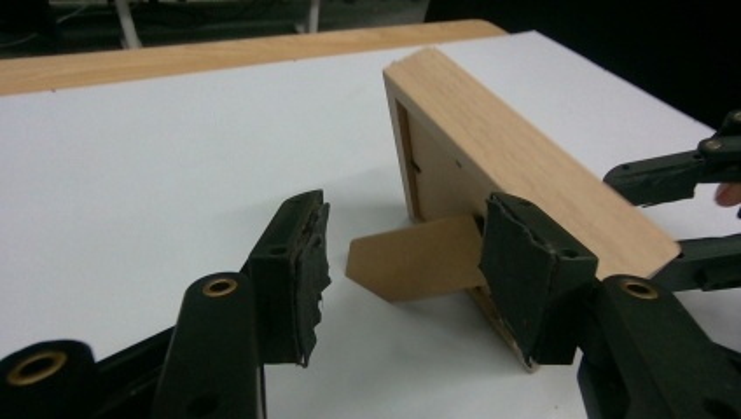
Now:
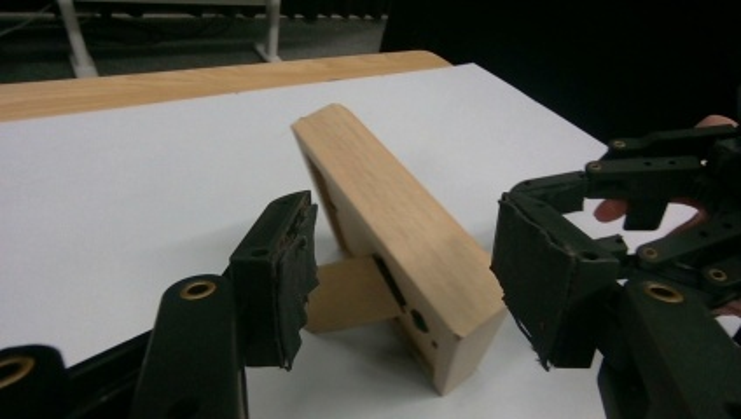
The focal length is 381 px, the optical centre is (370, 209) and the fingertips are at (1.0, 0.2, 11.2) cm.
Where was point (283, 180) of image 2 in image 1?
[348, 145]
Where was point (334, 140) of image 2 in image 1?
[434, 84]
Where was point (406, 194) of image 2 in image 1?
[526, 140]
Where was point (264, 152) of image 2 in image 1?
[327, 117]
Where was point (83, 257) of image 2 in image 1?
[154, 219]
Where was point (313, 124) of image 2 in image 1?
[408, 69]
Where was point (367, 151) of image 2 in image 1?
[473, 95]
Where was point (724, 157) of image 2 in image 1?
out of view
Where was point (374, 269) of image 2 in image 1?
[469, 230]
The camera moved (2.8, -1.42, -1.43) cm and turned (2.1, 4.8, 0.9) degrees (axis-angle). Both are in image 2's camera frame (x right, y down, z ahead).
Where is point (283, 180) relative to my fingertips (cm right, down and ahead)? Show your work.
Same point in image 1: (348, 145)
Lens distortion: small
Corrected for the turn = (348, 145) rotated by (-2.1, -4.8, -0.9) degrees = (315, 159)
Shift in x = 315 − 283 = 32 px
Pixels from centre = 315 − 370 = -55 px
Depth = (focal length × move right − pixels from centre × move ahead) ÷ shift = (381 × 2.8 − (-55) × (-1.43)) ÷ 32 = (1066.8 − 78.65) ÷ 32 = 988.15 ÷ 32 = 30.9 cm
Right of the camera = (x − centre x) × depth ÷ focal length = (283 − 370) × 30.9 ÷ 381 = -7.1 cm
Down from the camera = (y − centre y) × depth ÷ focal length = (180 − 209) × 30.9 ÷ 381 = -2.4 cm
From the fingertips = (right, down, depth) − fingertips = (-7.1, -2.4, 30.9) − (1.0, 0.2, 11.2) = (-8.1, -2.6, 19.7) cm
Would the fingertips close on that exact spot? no
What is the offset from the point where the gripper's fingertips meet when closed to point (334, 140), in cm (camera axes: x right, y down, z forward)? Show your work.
Same point in image 1: (434, 84)
Lens distortion: small
Corrected for the turn = (434, 84) rotated by (-2.1, -4.8, -0.9) degrees = (399, 100)
Shift in x = 399 − 334 = 65 px
Pixels from centre = 399 − 370 = 29 px
Depth = (focal length × move right − pixels from centre × move ahead) ÷ shift = (381 × 2.8 − 29 × (-1.43)) ÷ 65 = (1066.8 − (-41.47)) ÷ 65 = 1108.27 ÷ 65 = 17.1 cm
Right of the camera = (x − centre x) × depth ÷ focal length = (334 − 370) × 17.1 ÷ 381 = -1.6 cm
Down from the camera = (y − centre y) × depth ÷ focal length = (140 − 209) × 17.1 ÷ 381 = -3.1 cm
From the fingertips = (right, down, depth) − fingertips = (-1.6, -3.1, 17.1) − (1.0, 0.2, 11.2) = (-2.6, -3.3, 5.9) cm
Would the fingertips close on that exact spot? no
